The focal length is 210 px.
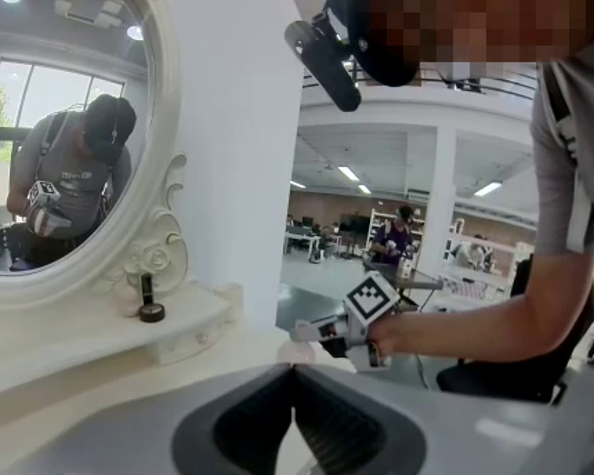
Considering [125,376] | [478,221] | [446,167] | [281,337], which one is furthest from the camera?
[478,221]

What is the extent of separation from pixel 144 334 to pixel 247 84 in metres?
0.733

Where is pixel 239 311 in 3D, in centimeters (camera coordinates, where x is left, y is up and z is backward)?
(16.5, -21.1, -56.0)

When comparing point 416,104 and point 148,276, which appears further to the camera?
point 416,104

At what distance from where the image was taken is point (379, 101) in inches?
95.44

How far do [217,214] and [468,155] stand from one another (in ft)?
12.471

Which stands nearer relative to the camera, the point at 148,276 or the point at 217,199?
the point at 148,276

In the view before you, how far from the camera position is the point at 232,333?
48.4cm

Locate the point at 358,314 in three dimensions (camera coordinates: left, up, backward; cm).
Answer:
(-9.2, -11.1, -28.8)

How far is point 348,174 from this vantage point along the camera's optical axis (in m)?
4.632

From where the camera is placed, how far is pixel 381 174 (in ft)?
15.484

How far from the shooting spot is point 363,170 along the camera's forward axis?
15.488 ft

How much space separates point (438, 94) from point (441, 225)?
1.596 m

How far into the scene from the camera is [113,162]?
311 millimetres

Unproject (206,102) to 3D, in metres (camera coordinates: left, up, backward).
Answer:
(0.223, 0.349, -0.466)

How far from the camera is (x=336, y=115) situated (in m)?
2.697

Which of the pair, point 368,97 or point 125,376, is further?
point 368,97

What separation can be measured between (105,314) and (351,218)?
526.6 centimetres

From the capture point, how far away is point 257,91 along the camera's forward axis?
64.7cm

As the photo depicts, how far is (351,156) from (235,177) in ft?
13.427

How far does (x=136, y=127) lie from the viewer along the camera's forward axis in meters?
0.332

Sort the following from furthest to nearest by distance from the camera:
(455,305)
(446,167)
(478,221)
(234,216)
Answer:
(478,221) → (455,305) → (446,167) → (234,216)

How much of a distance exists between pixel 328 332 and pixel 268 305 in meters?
0.694
